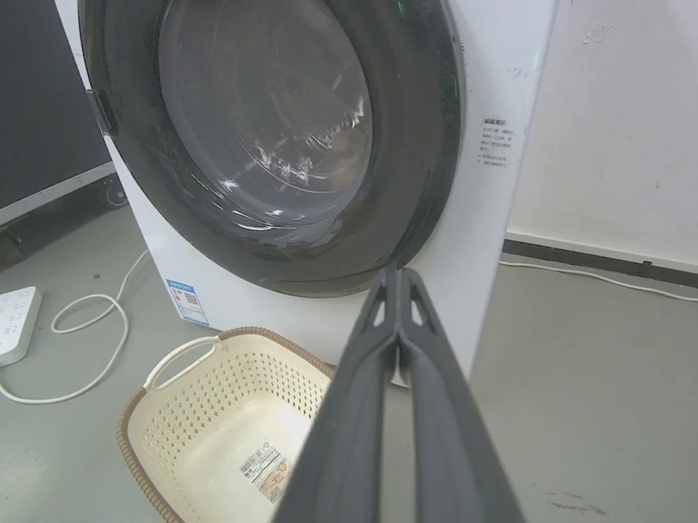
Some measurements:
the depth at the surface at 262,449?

Looks like 23.1 in.

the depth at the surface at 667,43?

Looks like 23.3 in.

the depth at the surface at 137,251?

Looks like 43.9 in.

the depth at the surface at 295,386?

Looks like 23.9 in.

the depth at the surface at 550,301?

Looks like 32.2 in.

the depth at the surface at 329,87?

Looks like 16.6 in.

